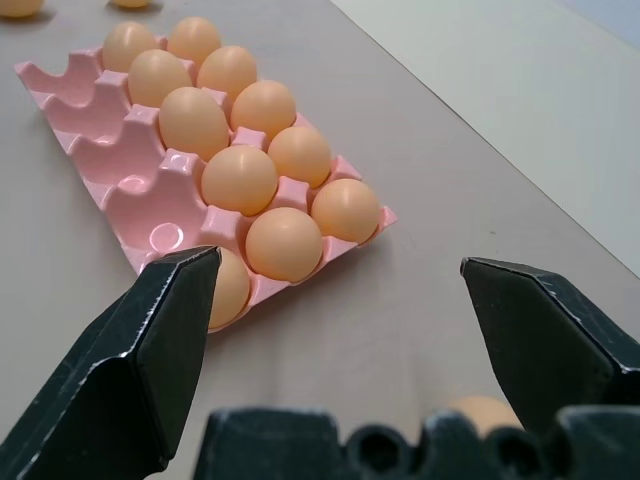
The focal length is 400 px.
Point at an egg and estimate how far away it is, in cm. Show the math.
Position in the image: (283, 245)
Endpoints: (247, 237), (322, 250)
Apparent size = √((322 − 247)² + (250 − 237)²) = 76 px
True size ≈ 3.8 cm
Distance from the camera = focal length × true size / apparent size = 400 × 3.8 / 76 = 20.0 cm
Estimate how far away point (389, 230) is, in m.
0.256
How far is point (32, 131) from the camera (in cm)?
25.7
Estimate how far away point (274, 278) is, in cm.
19.4
